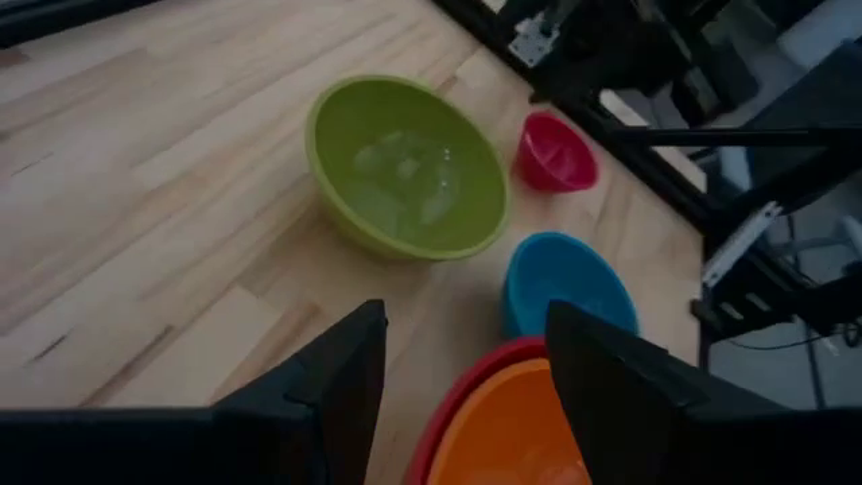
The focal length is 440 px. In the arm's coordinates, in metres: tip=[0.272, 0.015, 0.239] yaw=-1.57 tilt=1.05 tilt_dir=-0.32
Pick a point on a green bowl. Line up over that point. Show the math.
Green bowl: at (403, 170)
Going straight down, the gripper lands at: (271, 464)
Offset right in the picture ≈ 0.068 m
Offset up in the picture ≈ 0.275 m
Picture right, in the arm's axes = (cos(yaw), sin(yaw)) = (cos(-1.57), sin(-1.57)) = (0.001, -1.000)
Picture up, in the arm's axes = (-sin(yaw), cos(yaw)) = (1.000, 0.001)
Move = offset right × picture right + offset up × picture up = 0.068 × (0.001, -1.000) + 0.275 × (1.000, 0.001) = (0.275, -0.068) m
New position = tip + move = (0.272, 0.015) + (0.275, -0.068) = (0.547, -0.053) m
Distance to move = √(0.275² + (-0.068)²) = 0.283 m
Lined up before moving (within 0.02 m)? 0.283 ≥ 0.02, so no
